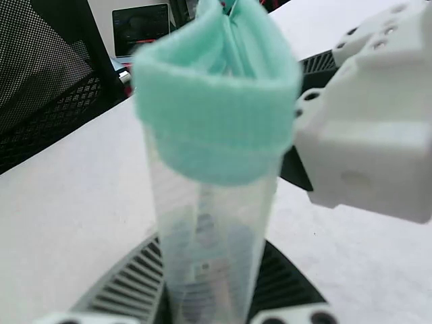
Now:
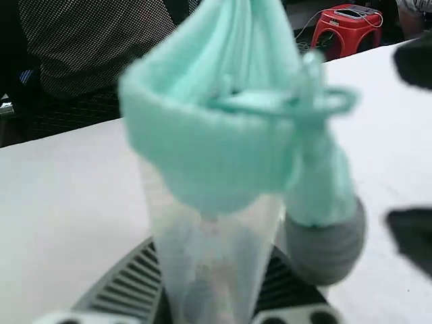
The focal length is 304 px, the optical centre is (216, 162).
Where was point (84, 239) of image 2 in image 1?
[6, 276]
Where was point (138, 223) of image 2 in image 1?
[57, 243]
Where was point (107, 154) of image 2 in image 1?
[10, 182]
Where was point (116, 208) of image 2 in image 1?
[31, 235]
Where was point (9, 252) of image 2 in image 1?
out of view
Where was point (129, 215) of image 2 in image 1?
[46, 238]
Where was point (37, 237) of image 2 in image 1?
out of view
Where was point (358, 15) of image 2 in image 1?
out of view
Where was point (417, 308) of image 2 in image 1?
[325, 229]
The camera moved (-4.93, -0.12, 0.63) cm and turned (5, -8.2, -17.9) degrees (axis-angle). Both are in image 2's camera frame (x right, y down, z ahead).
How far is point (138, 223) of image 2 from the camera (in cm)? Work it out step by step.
Same point in image 1: (57, 243)
Lens distortion: small
Without the rotation = (57, 243) rotated by (-5, 8.2, 17.9) degrees = (86, 221)
Shift in x = 86 − 138 = -52 px
Pixels from centre = 86 − 216 = -130 px
Depth = (focal length × move right − pixels from centre × move ahead) / shift = (304 × (-4.93) − (-130) × 0.63) / (-52) = (-1498.72 − (-81.9)) / (-52) = -1416.82 / (-52) = 27.2 cm
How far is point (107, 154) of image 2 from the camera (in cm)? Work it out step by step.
Same point in image 1: (10, 182)
Lens distortion: small
Without the rotation = (10, 182) rotated by (-5, 8.2, 17.9) degrees = (67, 153)
Shift in x = 67 − 107 = -40 px
Pixels from centre = 67 − 216 = -149 px
Depth = (focal length × move right − pixels from centre × move ahead) / shift = (304 × (-4.93) − (-149) × 0.63) / (-40) = (-1498.72 − (-93.87)) / (-40) = -1404.85 / (-40) = 35.1 cm
